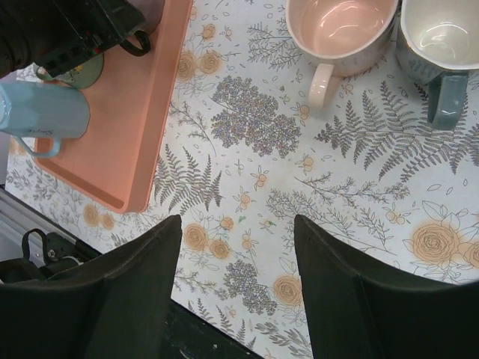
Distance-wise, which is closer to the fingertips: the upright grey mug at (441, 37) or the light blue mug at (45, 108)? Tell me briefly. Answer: The upright grey mug.
